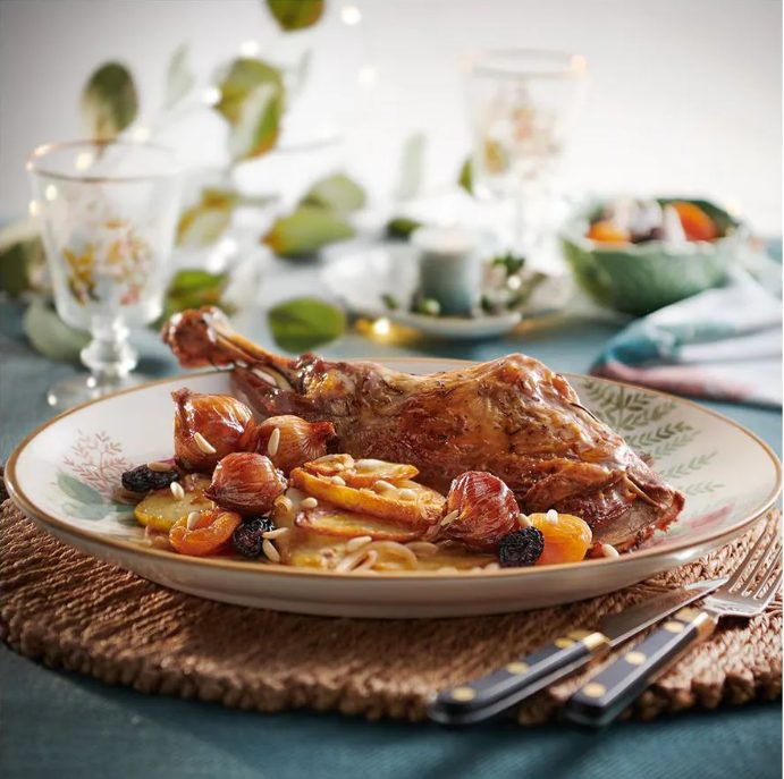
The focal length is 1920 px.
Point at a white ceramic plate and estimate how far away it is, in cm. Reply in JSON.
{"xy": [401, 284], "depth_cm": 130.3}
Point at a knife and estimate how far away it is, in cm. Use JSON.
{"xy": [557, 659], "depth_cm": 73.9}
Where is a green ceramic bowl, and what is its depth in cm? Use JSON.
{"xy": [649, 263], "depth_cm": 123.0}
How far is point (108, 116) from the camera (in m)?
1.230
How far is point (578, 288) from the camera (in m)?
1.294
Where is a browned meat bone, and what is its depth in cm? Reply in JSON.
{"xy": [454, 425], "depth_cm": 85.2}
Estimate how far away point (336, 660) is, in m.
0.761
